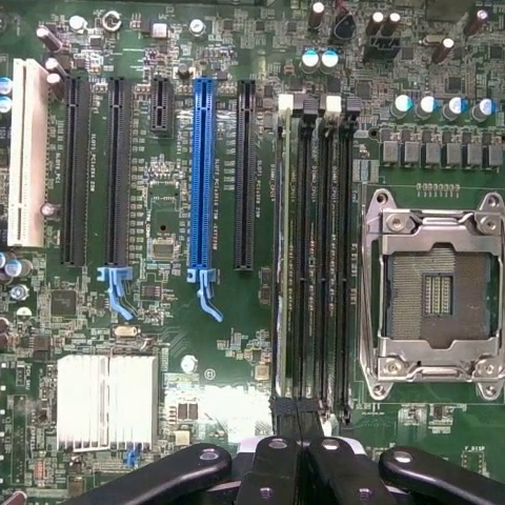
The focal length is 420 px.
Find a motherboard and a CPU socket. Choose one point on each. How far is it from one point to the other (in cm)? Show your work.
Motherboard: at (337, 204), depth ≈ 20.5 cm
CPU socket: at (440, 310), depth ≈ 20.4 cm
Offset across the image ≈ 7.3 cm
Depth offset = 20.5 - 20.4 = 0.1 cm
Straight-line distance = √(offset across the image² + depth offset²) = √(7.3² + 0.1²) = 7.3 cm
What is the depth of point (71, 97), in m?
0.195
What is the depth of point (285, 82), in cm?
20.7
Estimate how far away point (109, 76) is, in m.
0.203
